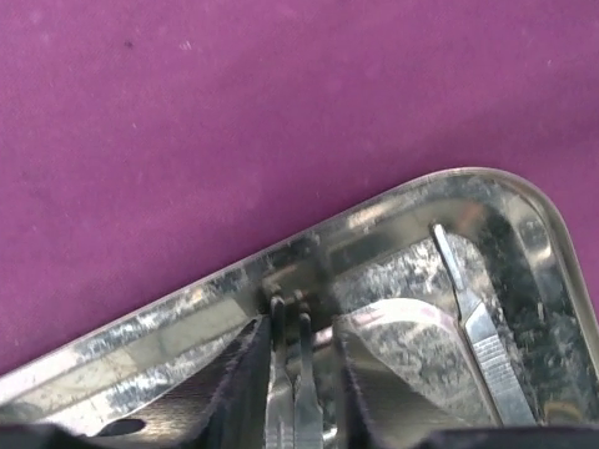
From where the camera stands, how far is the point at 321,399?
0.15 meters

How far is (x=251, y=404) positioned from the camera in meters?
0.11

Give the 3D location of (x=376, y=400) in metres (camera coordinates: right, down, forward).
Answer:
(0.013, 0.031, 0.082)

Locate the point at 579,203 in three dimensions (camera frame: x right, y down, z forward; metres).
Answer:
(0.082, -0.006, 0.138)

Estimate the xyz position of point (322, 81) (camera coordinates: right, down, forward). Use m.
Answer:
(0.006, -0.037, 0.128)

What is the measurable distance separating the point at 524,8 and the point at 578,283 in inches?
3.21

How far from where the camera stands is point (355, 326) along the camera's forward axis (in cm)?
14.7

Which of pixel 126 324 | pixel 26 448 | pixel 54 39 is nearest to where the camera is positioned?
pixel 26 448

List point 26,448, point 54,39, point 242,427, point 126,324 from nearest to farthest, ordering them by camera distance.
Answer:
1. point 26,448
2. point 242,427
3. point 54,39
4. point 126,324

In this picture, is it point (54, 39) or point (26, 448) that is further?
point (54, 39)

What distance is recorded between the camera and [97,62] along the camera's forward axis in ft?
0.41

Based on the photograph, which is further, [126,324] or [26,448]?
[126,324]

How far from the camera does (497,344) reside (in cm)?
15.0

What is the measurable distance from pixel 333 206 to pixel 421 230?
0.03m

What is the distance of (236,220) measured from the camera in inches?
5.42

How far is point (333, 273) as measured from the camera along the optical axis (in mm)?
142

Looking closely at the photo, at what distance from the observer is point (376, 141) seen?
132mm

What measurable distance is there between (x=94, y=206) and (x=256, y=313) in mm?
54

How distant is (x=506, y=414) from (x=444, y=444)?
144 mm

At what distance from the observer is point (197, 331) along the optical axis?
148 millimetres

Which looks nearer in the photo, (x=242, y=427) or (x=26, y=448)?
(x=26, y=448)

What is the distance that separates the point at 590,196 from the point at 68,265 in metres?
0.15

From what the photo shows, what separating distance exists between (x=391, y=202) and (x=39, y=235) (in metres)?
0.10
